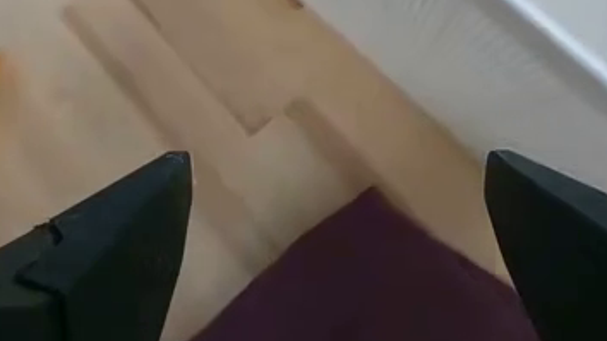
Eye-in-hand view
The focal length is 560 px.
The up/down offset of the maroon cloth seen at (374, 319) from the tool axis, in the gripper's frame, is 0.139 m down.
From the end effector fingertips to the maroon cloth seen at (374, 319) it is 0.181 m.
